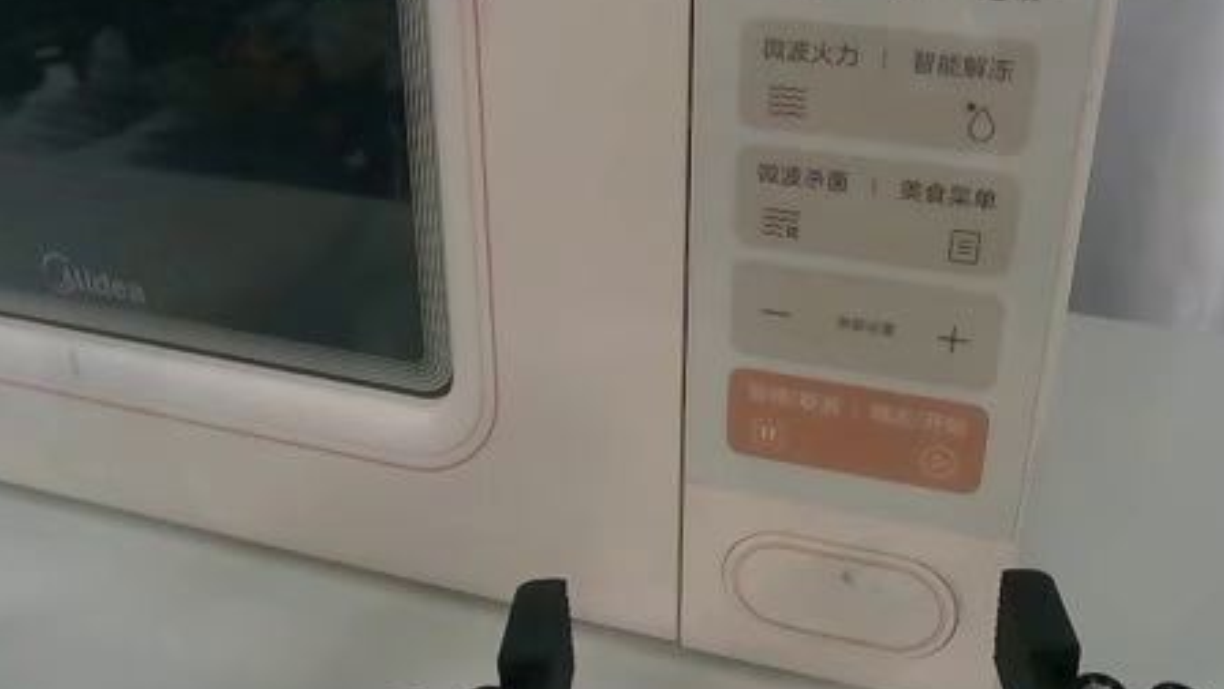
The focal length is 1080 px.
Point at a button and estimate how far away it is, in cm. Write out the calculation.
Pixel: (810, 586)
Endpoints: (726, 570), (954, 616)
Apparent span = √((954 - 726)² + (616 - 570)²) = 233 px
Real span ≈ 5.6 cm
Distance from the camera = focal length × real span / apparent span = 1080 × 5.6 / 233 = 26.0 cm
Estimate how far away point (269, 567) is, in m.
0.325
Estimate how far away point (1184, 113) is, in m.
0.545
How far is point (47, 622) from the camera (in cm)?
30.0
